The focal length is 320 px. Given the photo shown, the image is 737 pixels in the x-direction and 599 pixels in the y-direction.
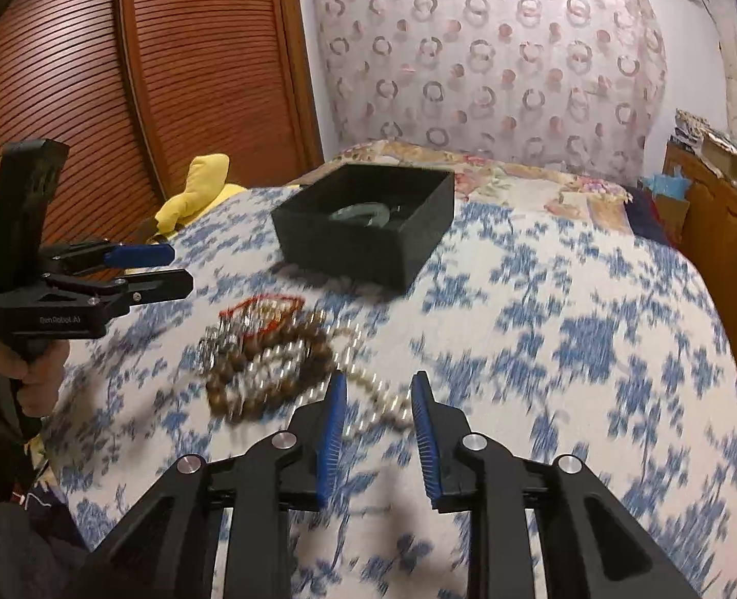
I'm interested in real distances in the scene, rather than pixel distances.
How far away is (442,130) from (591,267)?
77.84 inches

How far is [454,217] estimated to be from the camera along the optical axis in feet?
1.07

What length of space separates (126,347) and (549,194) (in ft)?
4.07

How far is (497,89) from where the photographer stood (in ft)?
5.00

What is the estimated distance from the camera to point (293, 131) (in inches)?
48.84

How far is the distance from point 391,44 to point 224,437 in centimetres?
225.3

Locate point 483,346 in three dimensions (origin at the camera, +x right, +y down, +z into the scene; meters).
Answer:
(0.075, 0.031, 0.197)

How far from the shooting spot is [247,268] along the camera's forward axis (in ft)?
1.01

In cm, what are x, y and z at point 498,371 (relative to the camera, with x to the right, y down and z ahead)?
(8.0, 4.5, 18.1)

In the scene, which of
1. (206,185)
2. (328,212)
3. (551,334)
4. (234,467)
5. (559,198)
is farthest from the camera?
(559,198)

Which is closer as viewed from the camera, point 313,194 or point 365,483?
point 365,483

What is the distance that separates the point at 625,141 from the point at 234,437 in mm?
2275

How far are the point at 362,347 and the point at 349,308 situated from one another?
41 mm

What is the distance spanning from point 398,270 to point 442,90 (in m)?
2.01

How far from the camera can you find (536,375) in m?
0.17

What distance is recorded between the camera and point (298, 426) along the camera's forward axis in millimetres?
87

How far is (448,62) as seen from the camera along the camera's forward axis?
5.021 ft

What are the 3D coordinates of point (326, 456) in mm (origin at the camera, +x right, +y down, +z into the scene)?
(-11, 42, 76)

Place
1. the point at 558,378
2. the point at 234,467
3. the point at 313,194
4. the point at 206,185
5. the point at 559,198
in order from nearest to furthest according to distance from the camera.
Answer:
the point at 234,467 → the point at 558,378 → the point at 313,194 → the point at 206,185 → the point at 559,198

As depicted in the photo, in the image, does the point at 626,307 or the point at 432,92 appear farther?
the point at 432,92

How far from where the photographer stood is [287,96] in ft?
3.75

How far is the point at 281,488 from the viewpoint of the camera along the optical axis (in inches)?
2.49

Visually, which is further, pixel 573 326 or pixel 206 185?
pixel 206 185
